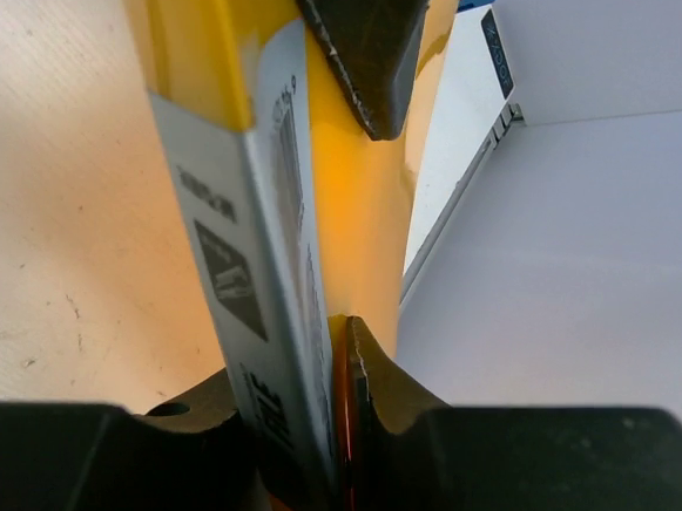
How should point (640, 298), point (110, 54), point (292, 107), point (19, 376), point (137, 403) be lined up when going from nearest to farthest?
point (292, 107)
point (19, 376)
point (110, 54)
point (137, 403)
point (640, 298)

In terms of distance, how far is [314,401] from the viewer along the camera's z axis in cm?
6.8

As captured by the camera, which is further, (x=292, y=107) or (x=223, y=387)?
(x=223, y=387)

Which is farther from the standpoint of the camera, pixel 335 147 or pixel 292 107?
pixel 335 147

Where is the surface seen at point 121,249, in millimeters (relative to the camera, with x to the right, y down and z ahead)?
(-135, -4, 281)

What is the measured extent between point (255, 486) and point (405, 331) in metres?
0.448

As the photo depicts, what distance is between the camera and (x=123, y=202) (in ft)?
0.920

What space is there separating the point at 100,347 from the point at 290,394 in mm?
257

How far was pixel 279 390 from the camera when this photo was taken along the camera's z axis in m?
0.065

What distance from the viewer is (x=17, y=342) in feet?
0.807

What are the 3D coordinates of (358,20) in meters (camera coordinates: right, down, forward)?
(0.002, -0.033, 0.065)

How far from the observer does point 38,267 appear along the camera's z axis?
0.822 ft

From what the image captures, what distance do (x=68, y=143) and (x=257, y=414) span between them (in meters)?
0.247

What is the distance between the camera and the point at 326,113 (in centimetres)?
8.6

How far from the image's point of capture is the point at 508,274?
1.673 ft

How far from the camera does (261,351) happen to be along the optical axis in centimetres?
6.3

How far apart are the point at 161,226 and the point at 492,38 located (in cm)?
48.7

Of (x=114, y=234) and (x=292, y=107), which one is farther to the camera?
(x=114, y=234)

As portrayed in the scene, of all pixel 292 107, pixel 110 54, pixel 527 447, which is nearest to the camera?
pixel 527 447

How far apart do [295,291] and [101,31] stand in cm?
27.7

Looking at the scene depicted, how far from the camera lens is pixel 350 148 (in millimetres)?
102

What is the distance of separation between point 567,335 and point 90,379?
39.9 centimetres

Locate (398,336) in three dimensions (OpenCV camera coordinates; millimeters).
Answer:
(66, 94, 526)
